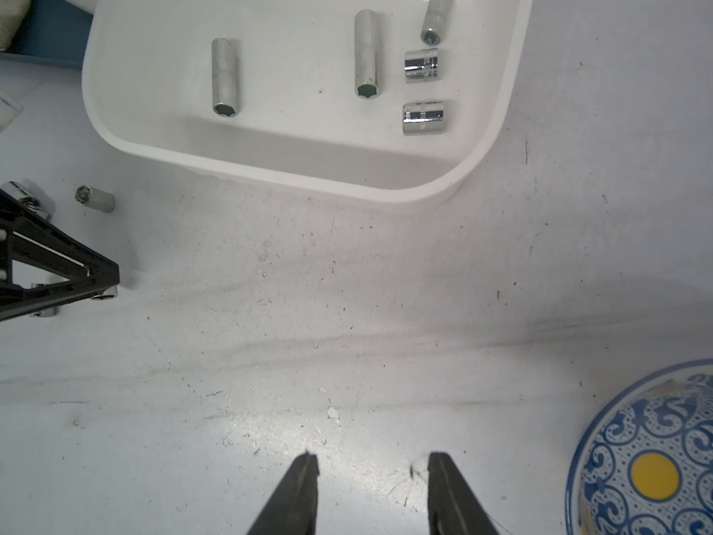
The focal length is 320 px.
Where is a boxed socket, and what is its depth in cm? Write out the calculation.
Location: (225, 76)
Opposite edges: (224, 38), (225, 116)
Size in pixels = sqrt((225 - 224)^2 + (116 - 38)^2) = 78 px
Real size: about 5.5 cm
Depth = focal length * real size / size in pixels = 320 * 5.5 / 78 = 22.6 cm
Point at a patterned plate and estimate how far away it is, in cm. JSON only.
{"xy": [705, 473], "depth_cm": 16.6}
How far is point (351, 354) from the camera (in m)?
0.217
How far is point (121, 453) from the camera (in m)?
0.244
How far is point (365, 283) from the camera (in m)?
0.218
